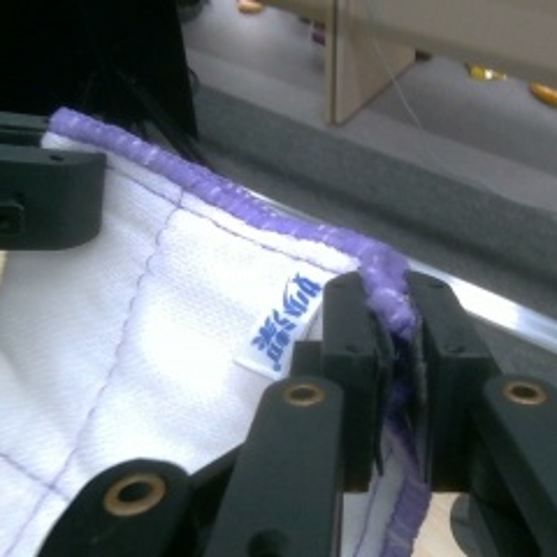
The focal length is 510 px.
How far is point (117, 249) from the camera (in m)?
0.112
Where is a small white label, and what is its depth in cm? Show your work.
Position in the image: (279, 328)
Opposite edges: (256, 373), (312, 268)
Apparent size = √((312 - 256)² + (373 - 268)²) = 119 px
Real size ≈ 2.3 cm
Depth = focal length × real size / apparent size = 510 × 2.3 / 119 = 9.9 cm
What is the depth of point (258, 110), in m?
1.776
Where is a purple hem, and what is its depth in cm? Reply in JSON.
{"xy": [381, 261], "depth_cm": 10.0}
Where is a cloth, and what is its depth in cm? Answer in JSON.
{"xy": [133, 353], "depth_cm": 10.7}
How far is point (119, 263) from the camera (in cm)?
11.2
